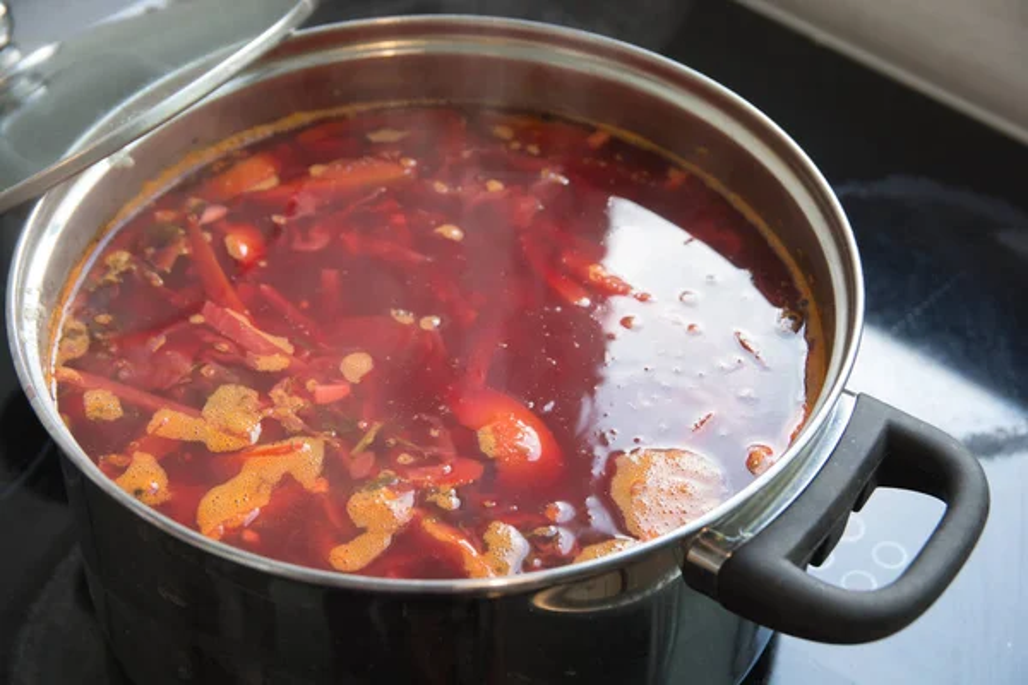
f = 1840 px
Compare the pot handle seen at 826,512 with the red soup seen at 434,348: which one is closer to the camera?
pot handle
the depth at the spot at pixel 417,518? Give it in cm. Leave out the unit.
52.9
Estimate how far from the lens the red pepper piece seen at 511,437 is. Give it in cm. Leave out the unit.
55.0
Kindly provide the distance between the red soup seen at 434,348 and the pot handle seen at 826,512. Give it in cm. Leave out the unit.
15.4
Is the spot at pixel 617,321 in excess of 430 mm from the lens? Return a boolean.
true
